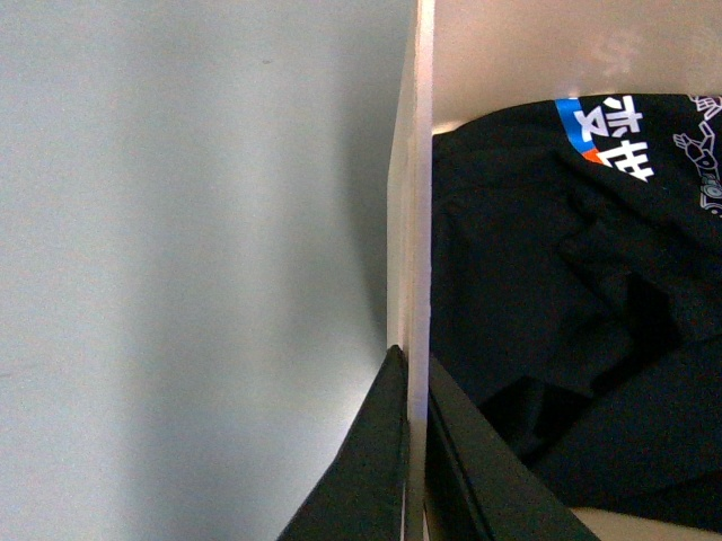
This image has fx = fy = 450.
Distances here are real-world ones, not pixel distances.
Going straight from pixel x=432, y=496 to pixel x=276, y=132 covers 0.340m.
Of pixel x=534, y=294 and pixel x=299, y=422, the one sitting further away is pixel x=299, y=422.
Pixel x=80, y=165 has a depth from the camera of 0.364m.
The depth of pixel x=276, y=132 is 0.368m.
Pixel x=605, y=436 appears at a camera distance of 0.247m.
